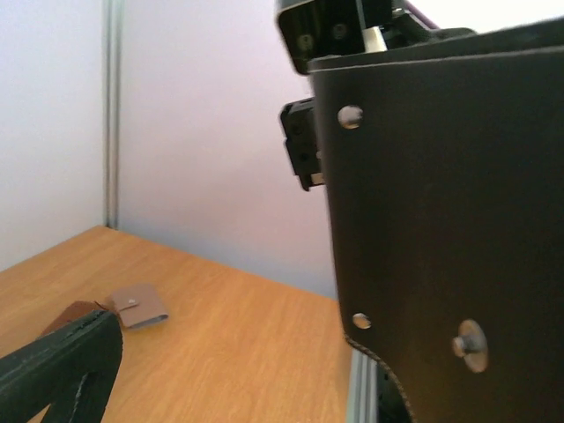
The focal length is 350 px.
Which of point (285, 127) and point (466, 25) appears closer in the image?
point (285, 127)

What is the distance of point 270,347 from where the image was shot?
0.623m

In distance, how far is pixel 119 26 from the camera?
2.529 feet

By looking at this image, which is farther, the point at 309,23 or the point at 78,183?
the point at 78,183

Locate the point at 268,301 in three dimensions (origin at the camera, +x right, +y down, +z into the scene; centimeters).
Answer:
(-2.3, 20.1, 74.6)

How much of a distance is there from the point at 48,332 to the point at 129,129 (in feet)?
1.634

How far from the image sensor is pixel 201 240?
896 mm

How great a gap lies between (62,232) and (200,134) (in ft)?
1.310

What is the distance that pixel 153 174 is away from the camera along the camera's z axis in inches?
34.48

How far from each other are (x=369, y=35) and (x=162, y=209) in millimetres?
803

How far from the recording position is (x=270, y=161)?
0.787m

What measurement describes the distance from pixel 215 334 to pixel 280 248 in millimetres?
280

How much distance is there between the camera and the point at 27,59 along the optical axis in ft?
2.047

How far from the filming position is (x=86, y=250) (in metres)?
0.797

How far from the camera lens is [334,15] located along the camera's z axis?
0.565 ft

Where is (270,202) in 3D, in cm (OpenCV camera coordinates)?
(-2.1, -1.6, 81.7)

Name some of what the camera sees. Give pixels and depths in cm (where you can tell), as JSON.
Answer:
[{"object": "brown wallet", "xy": [73, 314]}, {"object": "tan-pink wallet", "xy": [137, 305], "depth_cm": 63.4}]

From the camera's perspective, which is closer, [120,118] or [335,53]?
[335,53]
